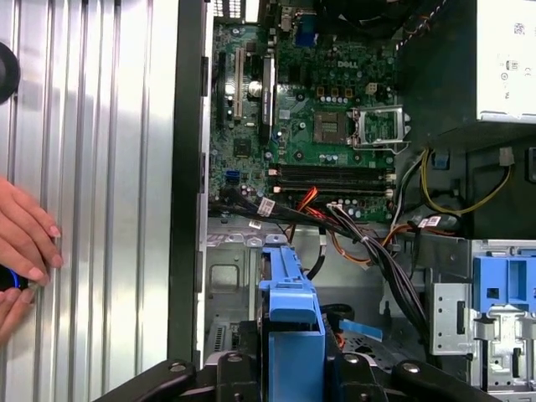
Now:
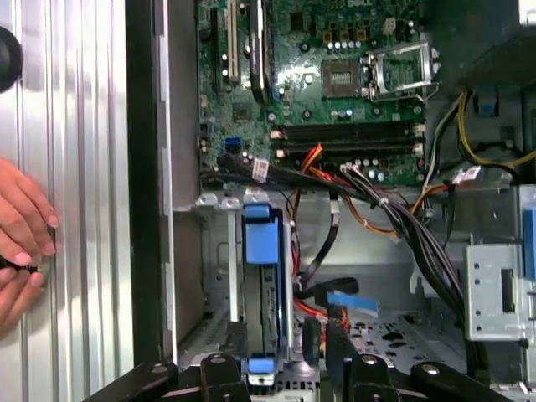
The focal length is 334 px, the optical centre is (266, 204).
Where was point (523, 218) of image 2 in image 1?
[473, 263]
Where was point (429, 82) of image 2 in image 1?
[401, 140]
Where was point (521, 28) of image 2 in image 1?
[477, 121]
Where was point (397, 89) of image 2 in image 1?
[375, 142]
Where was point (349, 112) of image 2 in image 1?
[335, 157]
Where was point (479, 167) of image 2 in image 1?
[439, 216]
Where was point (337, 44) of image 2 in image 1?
[328, 98]
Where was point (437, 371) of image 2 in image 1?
on the gripper
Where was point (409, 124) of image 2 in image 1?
[383, 172]
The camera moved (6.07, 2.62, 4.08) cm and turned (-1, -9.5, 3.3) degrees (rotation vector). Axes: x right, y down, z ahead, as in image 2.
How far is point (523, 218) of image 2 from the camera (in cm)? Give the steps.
In image 1: (473, 263)
Lens distortion: small
Without the rotation = (473, 263) rotated by (1, 9.5, -3.3) degrees = (562, 249)
Shift in x = 562 - 523 = 39 px
Pixels from centre = 562 - 266 = 296 px
Depth = (focal length · move right - pixels from centre · move ahead) / shift = (334 · 6.07 - 296 · 4.08) / 39 = (2027.38 - 1207.68) / 39 = 819.7 / 39 = 21.0 cm
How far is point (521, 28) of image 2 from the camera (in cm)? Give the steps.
In image 1: (477, 121)
Lens distortion: small
Without the rotation = (477, 121) rotated by (1, 9.5, -3.3) degrees = (559, 88)
Shift in y = 88 - 28 = 60 px
Pixels from centre = 88 - 204 = -116 px
Depth = (focal length · move down - pixels from centre · move ahead) / shift = (334 · 2.62 - (-116) · 4.08) / 60 = (875.08 - (-473.28)) / 60 = 1348.36 / 60 = 22.5 cm
